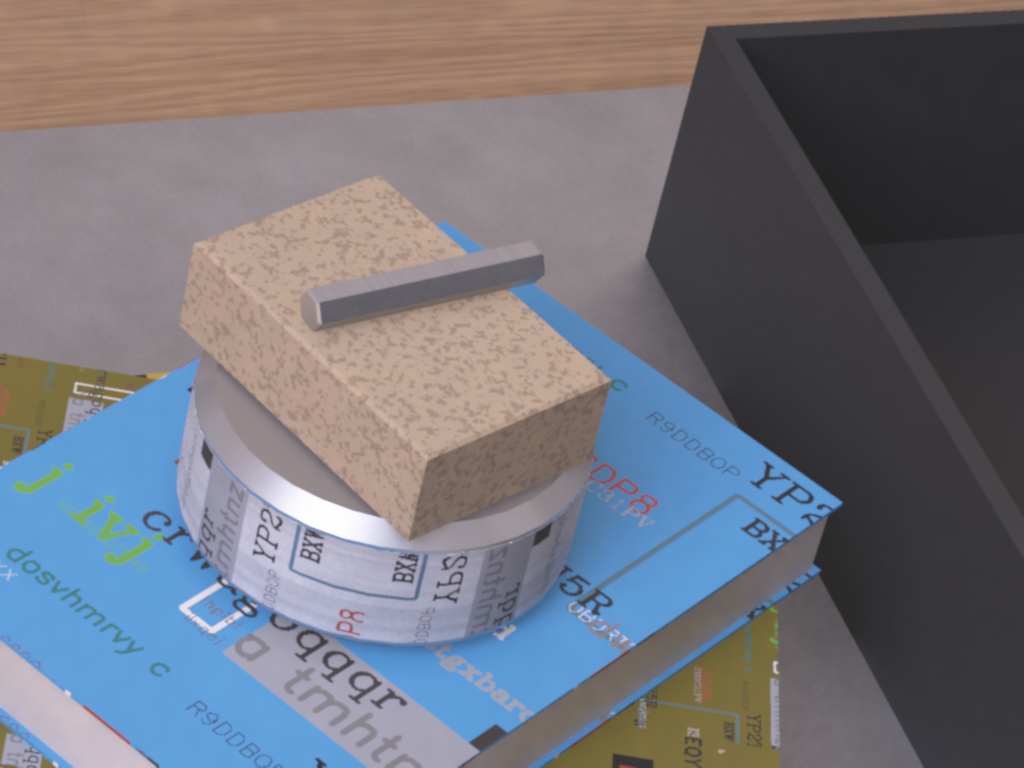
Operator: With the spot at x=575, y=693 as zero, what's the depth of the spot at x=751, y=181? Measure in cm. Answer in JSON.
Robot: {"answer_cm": 16.0}
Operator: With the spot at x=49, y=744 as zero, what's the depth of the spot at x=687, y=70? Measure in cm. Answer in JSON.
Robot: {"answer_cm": 175.4}
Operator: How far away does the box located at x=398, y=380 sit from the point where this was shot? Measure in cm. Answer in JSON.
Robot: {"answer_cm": 83.8}
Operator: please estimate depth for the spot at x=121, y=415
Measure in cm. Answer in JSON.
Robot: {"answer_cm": 90.3}
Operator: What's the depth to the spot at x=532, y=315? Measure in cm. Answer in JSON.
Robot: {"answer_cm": 86.1}
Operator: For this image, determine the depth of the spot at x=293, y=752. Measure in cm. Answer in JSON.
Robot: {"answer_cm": 83.6}
